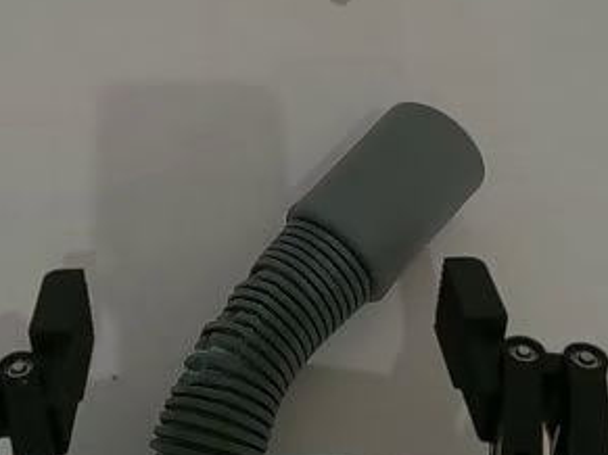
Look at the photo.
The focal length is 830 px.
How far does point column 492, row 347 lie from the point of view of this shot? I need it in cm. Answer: 16.1
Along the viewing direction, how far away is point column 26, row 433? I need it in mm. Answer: 138
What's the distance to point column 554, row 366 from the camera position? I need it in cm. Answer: 15.5
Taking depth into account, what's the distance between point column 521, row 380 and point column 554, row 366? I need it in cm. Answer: 0.8
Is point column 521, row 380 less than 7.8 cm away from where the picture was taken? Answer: No.
